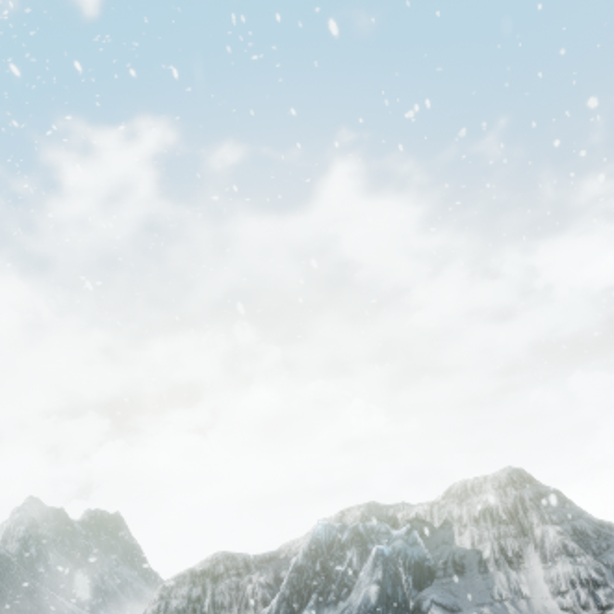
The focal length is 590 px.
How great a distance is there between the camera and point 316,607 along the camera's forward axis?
59.0 ft

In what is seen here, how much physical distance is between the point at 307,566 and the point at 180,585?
708 cm

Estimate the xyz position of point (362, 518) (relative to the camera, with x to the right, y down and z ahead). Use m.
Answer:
(2.24, 8.94, 23.49)

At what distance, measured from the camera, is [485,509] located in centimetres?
1970

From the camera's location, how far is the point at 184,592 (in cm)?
2304

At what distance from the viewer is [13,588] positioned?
128 ft

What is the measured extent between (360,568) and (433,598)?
3.08 m

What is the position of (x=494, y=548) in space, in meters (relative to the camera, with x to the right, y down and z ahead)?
(5.87, 7.84, 18.33)

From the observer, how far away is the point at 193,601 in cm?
2254

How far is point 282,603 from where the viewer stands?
60.8 ft

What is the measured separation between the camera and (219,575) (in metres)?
23.4

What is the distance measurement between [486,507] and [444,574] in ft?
9.21

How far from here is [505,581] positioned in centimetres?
1720

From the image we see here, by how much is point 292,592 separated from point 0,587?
31.2 meters

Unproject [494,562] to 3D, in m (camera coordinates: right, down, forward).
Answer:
(5.76, 8.14, 17.91)

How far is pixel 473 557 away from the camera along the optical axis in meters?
18.6
